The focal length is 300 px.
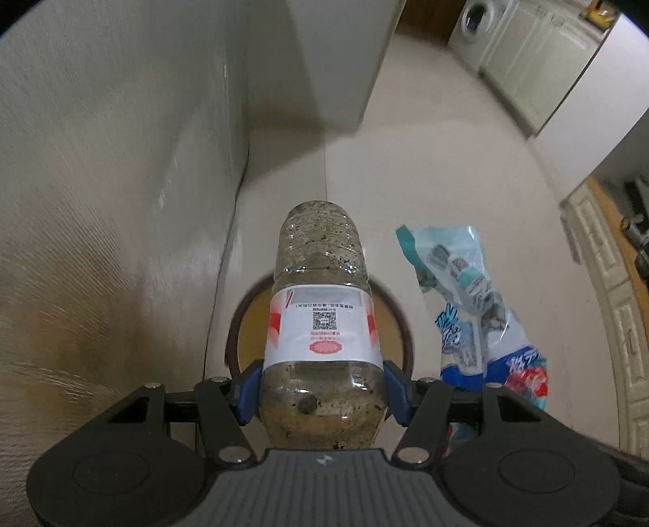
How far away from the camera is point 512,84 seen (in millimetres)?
1325

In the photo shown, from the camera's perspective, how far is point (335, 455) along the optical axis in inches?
2.44

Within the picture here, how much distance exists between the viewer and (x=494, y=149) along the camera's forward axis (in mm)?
1020

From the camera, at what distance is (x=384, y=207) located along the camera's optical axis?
29.63 inches

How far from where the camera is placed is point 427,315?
654 mm

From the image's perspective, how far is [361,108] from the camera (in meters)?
0.87

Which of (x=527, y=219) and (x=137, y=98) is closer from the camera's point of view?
(x=137, y=98)

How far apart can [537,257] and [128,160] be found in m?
1.06

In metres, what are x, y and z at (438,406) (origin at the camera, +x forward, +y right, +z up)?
(0.083, 0.035, -0.033)

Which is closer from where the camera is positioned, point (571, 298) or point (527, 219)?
point (571, 298)

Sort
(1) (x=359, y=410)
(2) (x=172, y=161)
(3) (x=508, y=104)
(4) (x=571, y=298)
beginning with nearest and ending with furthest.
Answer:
(1) (x=359, y=410) < (2) (x=172, y=161) < (4) (x=571, y=298) < (3) (x=508, y=104)

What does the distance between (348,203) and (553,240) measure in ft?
2.64

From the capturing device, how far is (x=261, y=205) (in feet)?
2.25

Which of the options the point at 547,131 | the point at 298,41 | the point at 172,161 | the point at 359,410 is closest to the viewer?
the point at 359,410

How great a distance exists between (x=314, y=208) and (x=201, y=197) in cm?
23.1

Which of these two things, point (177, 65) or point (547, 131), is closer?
point (177, 65)

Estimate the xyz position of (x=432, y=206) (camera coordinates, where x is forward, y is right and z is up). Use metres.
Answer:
(0.790, 0.306, 0.252)

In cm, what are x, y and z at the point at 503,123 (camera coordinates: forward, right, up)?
(117.4, 93.3, 89.4)

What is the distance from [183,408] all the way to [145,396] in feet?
0.04

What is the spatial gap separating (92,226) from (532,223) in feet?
3.87

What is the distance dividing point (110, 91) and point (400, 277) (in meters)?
0.65

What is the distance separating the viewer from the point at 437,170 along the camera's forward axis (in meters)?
0.86

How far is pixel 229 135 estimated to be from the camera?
1.400 feet
